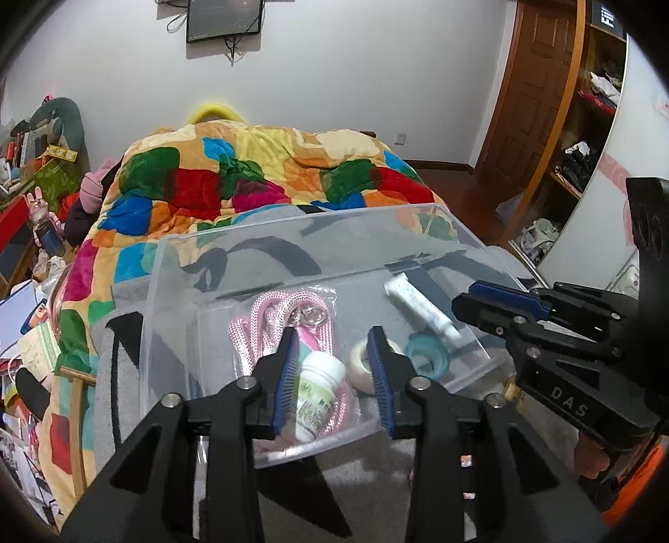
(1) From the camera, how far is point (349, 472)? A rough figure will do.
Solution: about 13 centimetres
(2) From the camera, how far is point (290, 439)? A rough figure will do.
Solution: about 10 centimetres
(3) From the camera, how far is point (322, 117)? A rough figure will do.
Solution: about 144 centimetres
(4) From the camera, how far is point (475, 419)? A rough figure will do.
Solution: about 6 centimetres
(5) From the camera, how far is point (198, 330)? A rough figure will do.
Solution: about 19 centimetres
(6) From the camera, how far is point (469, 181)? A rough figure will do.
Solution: about 200 centimetres
